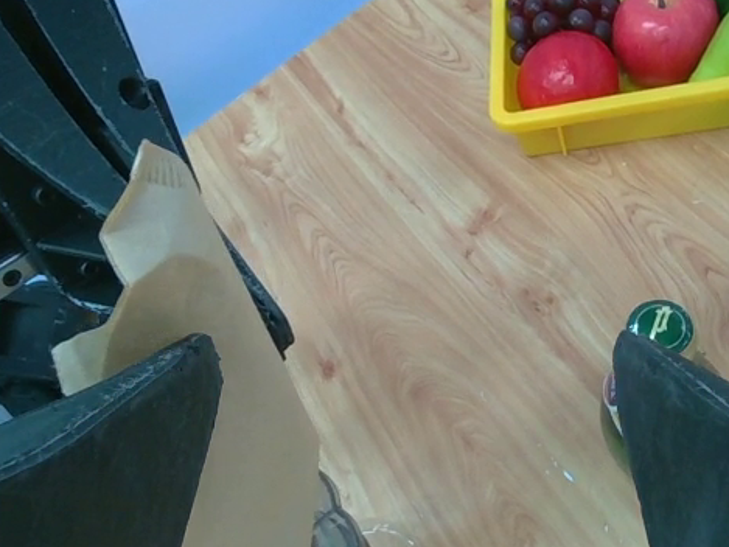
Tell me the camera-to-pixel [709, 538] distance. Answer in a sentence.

The distance between the lens and pixel [709, 538] is 9.7cm.

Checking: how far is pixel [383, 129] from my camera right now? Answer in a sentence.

The camera is separated from pixel [383, 129] by 62.2cm.

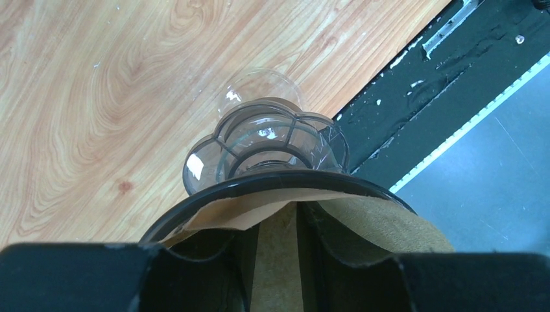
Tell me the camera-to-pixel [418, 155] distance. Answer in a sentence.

The distance between the lens and pixel [418, 155] is 32.5cm.

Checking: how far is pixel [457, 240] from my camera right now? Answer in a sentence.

The camera is separated from pixel [457, 240] by 40.5cm.

